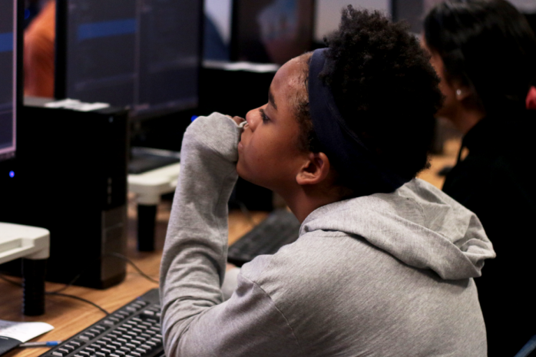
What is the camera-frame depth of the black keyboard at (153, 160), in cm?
293.2
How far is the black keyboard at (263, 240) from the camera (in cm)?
280.1
